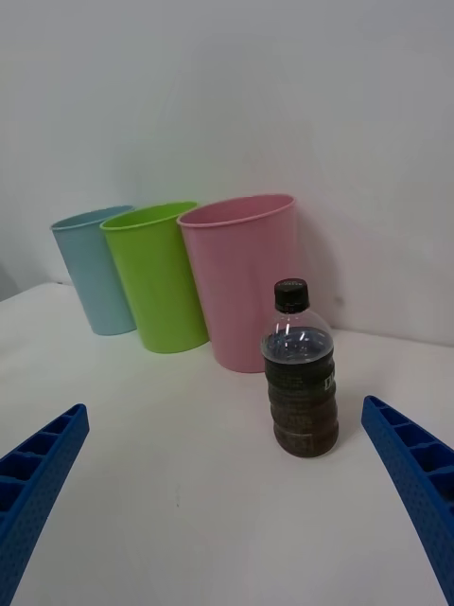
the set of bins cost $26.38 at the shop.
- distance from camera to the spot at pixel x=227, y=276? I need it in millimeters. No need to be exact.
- 475 millimetres from the camera.
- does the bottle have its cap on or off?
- cap on
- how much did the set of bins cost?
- $26.38
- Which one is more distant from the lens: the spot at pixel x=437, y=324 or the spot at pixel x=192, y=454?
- It's the spot at pixel x=437, y=324.
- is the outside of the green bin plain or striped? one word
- plain
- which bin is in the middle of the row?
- the green one
